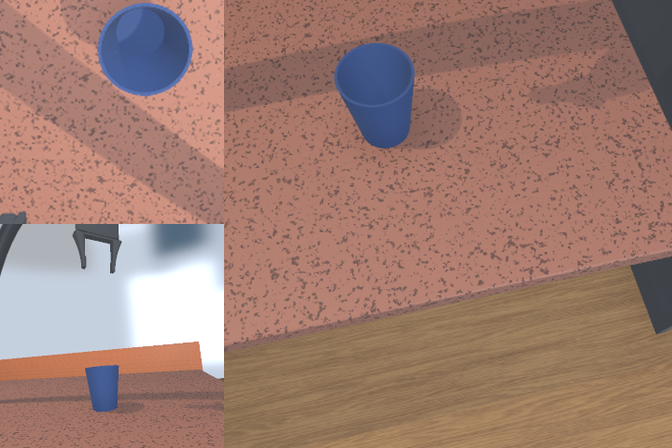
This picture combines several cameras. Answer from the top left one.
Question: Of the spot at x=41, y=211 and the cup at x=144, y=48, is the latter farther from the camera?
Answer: no

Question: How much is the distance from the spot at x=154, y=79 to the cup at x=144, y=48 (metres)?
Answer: around 0.069 m

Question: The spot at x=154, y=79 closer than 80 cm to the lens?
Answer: yes

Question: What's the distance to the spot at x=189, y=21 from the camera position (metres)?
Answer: around 0.466 m

